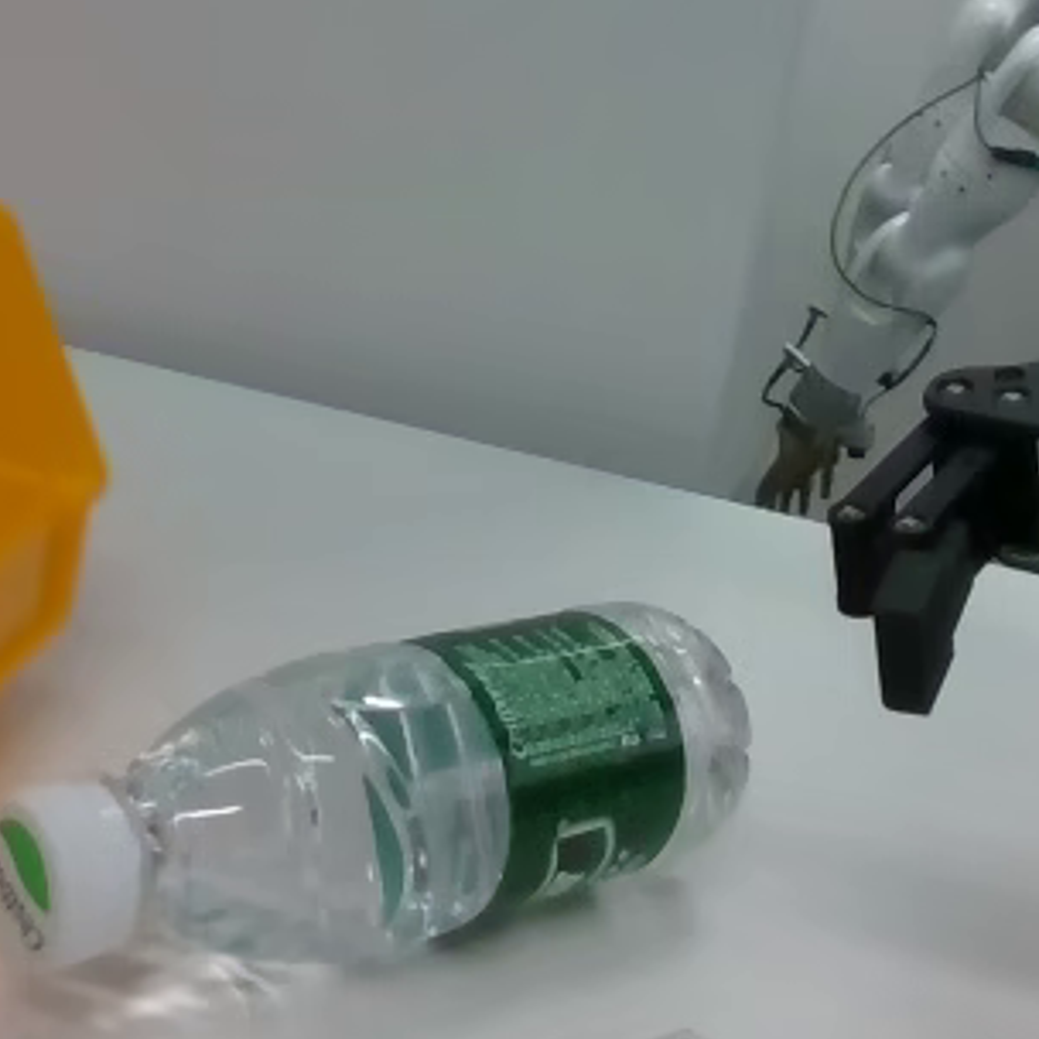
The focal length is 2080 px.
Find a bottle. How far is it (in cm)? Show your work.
Position in the image: (370, 801)
Edge pixels: (335, 658), (394, 956)
Size in the image = √((394 − 335)² + (956 − 658)²) = 304 px
Real size ≈ 5.9 cm
Depth = focal length × real size / size in the image = 2080 × 5.9 / 304 = 40.4 cm
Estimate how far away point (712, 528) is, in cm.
72.3
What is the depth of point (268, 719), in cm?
40.8
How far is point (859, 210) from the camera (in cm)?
202.6
